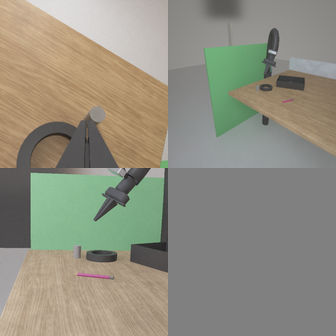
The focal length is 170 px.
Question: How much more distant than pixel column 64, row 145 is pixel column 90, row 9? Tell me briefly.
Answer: It's 133.0 cm farther away.

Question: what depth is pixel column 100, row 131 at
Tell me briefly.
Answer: Pixel column 100, row 131 sits about 31.2 cm away.

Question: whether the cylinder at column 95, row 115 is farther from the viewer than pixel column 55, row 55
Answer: no

